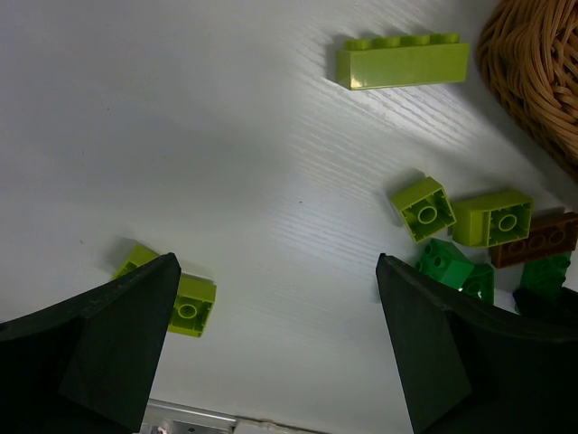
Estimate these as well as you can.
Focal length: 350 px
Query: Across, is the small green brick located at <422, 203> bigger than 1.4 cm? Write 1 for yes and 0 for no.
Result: 1
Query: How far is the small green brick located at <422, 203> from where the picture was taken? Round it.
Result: 23 cm.
